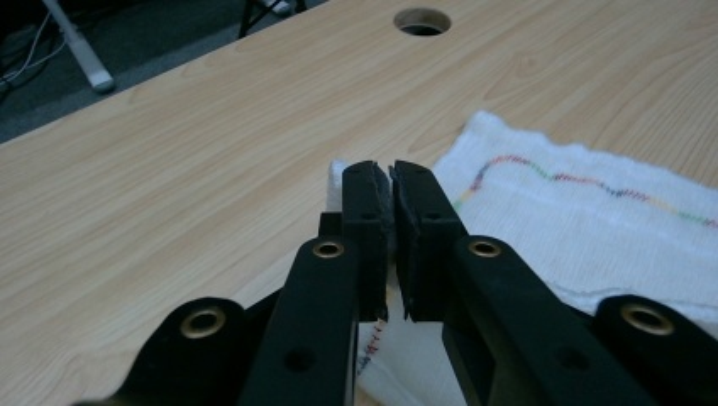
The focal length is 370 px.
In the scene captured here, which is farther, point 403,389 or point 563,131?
point 563,131

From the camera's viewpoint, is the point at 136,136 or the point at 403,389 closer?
the point at 403,389

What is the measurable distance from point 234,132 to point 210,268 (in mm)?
96

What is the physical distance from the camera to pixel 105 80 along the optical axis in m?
1.283

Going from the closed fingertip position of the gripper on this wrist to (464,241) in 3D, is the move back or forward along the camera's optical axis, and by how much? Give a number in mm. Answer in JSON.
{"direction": "back", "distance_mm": 30}

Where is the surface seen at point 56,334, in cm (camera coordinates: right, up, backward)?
(-13.4, -5.8, -16.1)

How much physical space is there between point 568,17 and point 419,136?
0.207 meters

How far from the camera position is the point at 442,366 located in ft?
0.453

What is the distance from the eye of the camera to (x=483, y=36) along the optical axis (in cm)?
30.2

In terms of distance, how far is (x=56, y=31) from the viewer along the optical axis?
147.7 cm

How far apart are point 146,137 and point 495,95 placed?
23.6 centimetres

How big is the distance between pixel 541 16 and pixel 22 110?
5.236ft

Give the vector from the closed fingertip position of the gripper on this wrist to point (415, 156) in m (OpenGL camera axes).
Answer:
(0.029, 0.024, -0.115)

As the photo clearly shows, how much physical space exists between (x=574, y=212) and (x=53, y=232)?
279 mm

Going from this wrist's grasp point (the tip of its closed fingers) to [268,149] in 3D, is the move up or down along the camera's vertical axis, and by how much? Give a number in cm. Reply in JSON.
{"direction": "up", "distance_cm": 2.9}

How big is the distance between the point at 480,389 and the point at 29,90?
1.774 m

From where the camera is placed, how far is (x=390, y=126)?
9.43 inches

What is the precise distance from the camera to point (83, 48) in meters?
1.385

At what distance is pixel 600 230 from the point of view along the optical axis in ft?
0.626

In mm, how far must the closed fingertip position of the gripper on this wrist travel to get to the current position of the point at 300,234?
93

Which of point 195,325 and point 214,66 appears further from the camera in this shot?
point 214,66

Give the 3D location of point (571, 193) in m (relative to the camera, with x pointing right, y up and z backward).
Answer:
(0.119, 0.005, -0.205)

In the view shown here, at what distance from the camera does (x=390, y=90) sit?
26.1cm

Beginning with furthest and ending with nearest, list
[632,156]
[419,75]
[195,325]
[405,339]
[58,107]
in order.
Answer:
[58,107], [419,75], [632,156], [405,339], [195,325]

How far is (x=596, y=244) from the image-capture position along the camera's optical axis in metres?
0.186

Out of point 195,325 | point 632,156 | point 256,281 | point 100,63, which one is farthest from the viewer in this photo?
point 100,63

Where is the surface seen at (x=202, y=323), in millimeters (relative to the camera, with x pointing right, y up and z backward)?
(-27, -21, -64)
